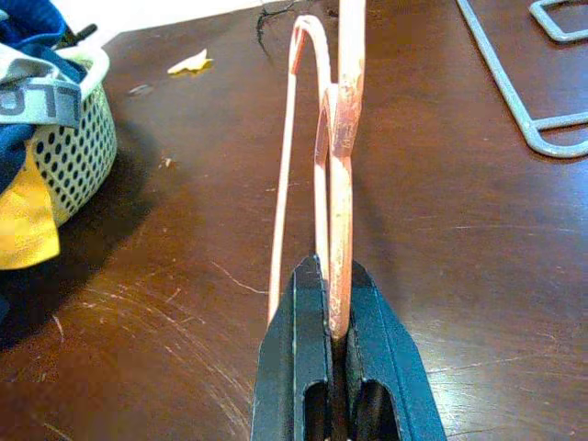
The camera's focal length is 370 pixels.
Checking: how far is the spot at pixel <365, 293> from my camera right now, in mm?

84

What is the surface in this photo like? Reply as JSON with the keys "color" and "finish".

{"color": "dark brown", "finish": "shiny, with scratches"}

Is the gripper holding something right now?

Yes, the gripper has a thin, pinkish-orange looped object between its jaws.

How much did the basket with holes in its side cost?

I can't tell what the basket cost from a photo.

